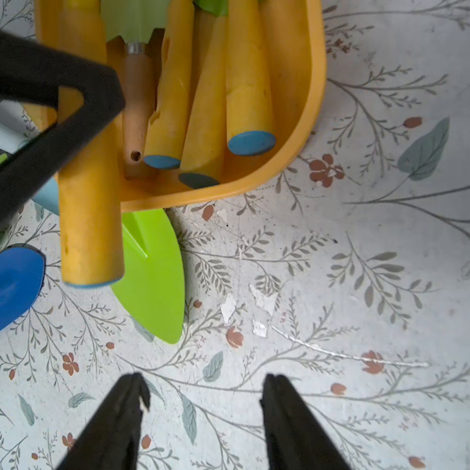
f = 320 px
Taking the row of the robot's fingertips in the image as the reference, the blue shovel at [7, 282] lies above it.
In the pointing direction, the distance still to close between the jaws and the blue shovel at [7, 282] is 17.8 cm.
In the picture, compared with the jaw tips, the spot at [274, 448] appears lower.
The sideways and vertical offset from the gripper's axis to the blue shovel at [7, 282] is 19.0 cm left and 10.4 cm down.
